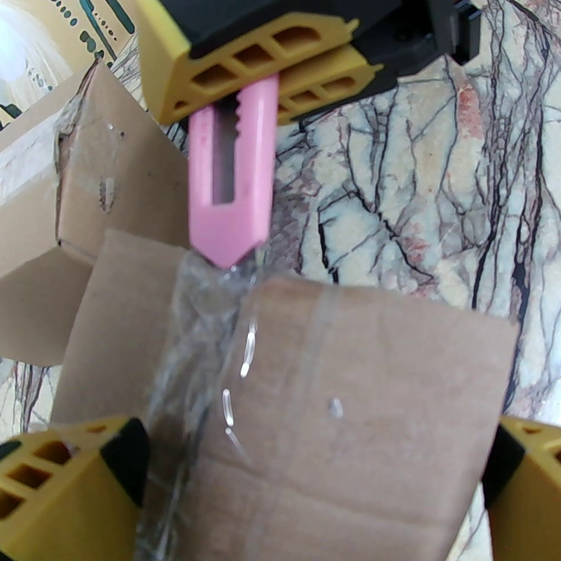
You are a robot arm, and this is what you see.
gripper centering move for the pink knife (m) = 0.015 left / 0.049 up
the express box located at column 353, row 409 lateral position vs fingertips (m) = 0.014 right
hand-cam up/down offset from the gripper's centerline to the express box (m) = 0.016 up
